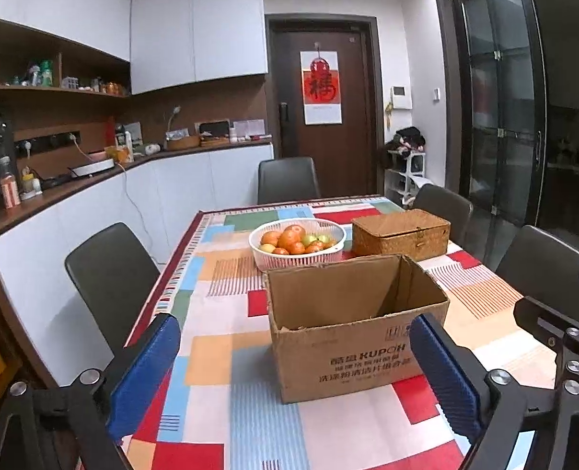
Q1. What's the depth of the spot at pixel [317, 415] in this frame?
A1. 34.9 cm

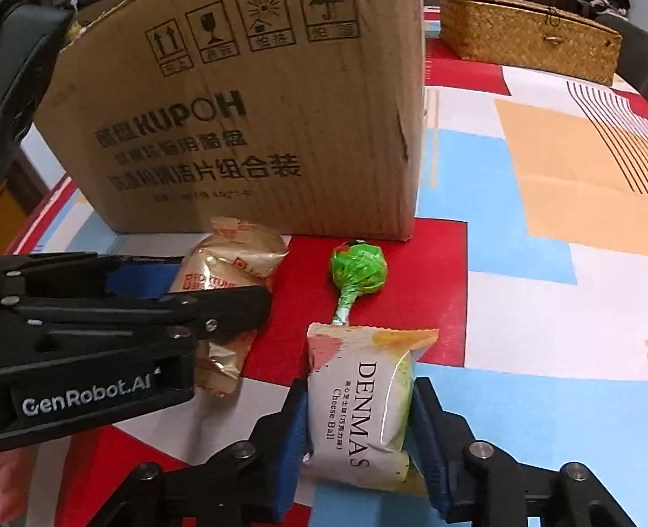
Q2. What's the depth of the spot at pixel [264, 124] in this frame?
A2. 12.3 cm

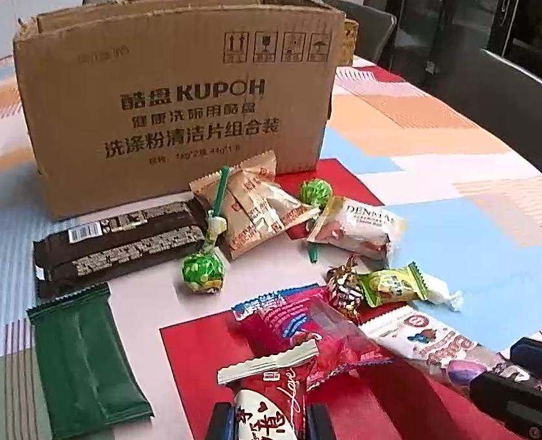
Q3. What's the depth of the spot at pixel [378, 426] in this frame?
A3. 16.8 cm

